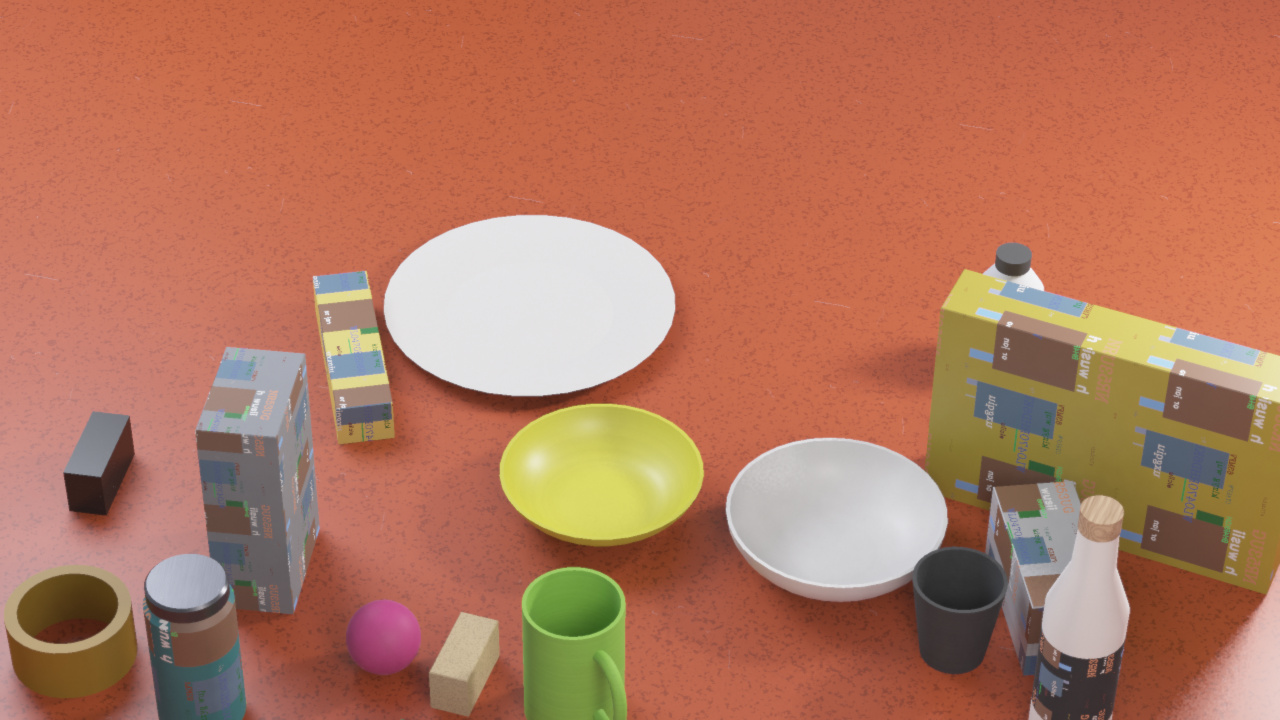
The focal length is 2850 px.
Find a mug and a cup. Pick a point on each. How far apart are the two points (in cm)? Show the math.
Mug: at (574, 647), depth ~ 204.9 cm
Cup: at (957, 606), depth ~ 219.7 cm
Difference in the image plane ~ 29.3 cm
Depth difference = 219.7 - 204.9 = 14.8 cm
Distance = sqrt(difference in the image plane**2 + depth difference**2) = sqrt(29.3**2 + 14.8**2) = 32.8 cm
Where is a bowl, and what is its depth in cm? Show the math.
Location: (601, 474)
Edges: (500, 475), (702, 475)
Apparent span = 702 - 500 = 202 px
True span ~ 16.3 cm
Distance = focal length * true span / apparent span = 2850 * 16.3 / 202 = 230.0 cm
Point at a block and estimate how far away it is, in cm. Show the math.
Location: (99, 463)
Edges: (76, 511), (121, 414)
Apparent span = sqrt((121 - 76)**2 + (511 - 414)**2) = 107 px
True span ~ 8.9 cm
Distance = focal length * true span / apparent span = 2850 * 8.9 / 107 = 237.1 cm
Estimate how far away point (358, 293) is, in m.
2.465
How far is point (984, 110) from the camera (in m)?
2.760
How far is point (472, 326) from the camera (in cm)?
248.8
